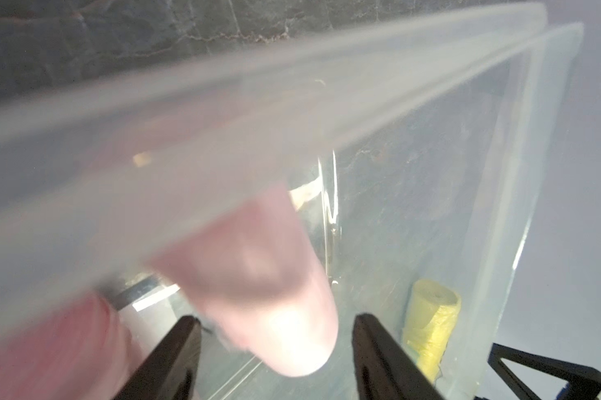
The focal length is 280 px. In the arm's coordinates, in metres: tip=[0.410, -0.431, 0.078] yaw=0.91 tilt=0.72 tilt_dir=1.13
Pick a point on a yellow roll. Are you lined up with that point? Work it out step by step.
Yellow roll: pixel (433, 305)
Spot straight below the gripper: (200, 256)
Error right in the image ≈ 0.258 m
Error up in the image ≈ -0.156 m
Image right, in the arm's axes = (cos(yaw), sin(yaw)) = (cos(0.91), sin(0.91)) = (0.614, 0.790)
Image up, in the arm's axes = (-sin(yaw), cos(yaw)) = (-0.790, 0.614)
Move = error right × image right + error up × image up = 0.258 × (0.614, 0.790) + (-0.156) × (-0.790, 0.614) = (0.282, 0.108) m
New position = tip + move = (0.410, -0.431) + (0.282, 0.108) = (0.692, -0.323) m
Length of the move = √(0.282² + 0.108²) = 0.302 m
Lined up (within 0.02 m)? 0.302 ≥ 0.02, so no
